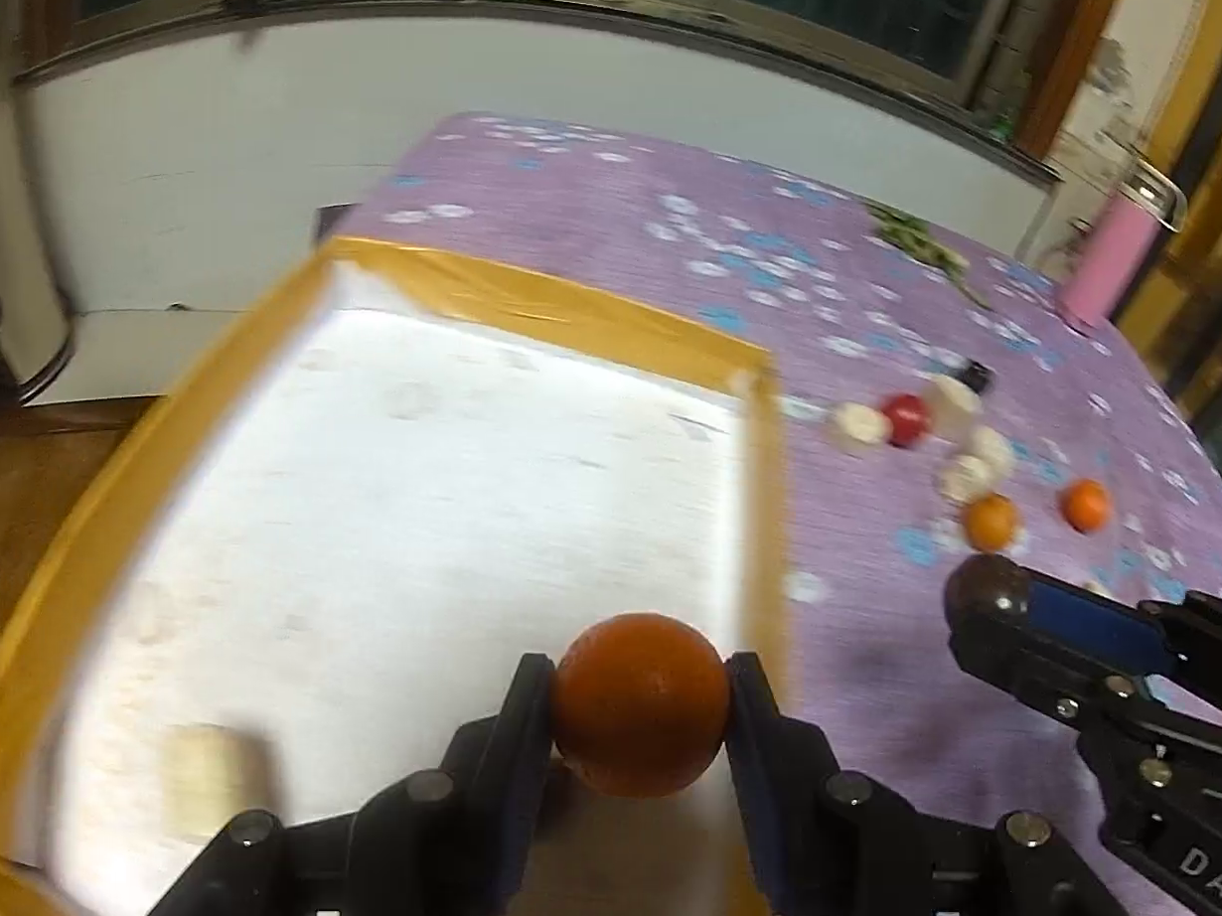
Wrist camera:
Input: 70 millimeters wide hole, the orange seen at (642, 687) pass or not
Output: Yes.
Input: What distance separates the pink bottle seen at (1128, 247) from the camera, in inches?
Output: 19.0 inches.
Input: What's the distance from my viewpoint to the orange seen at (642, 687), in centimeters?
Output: 10.7 centimeters.
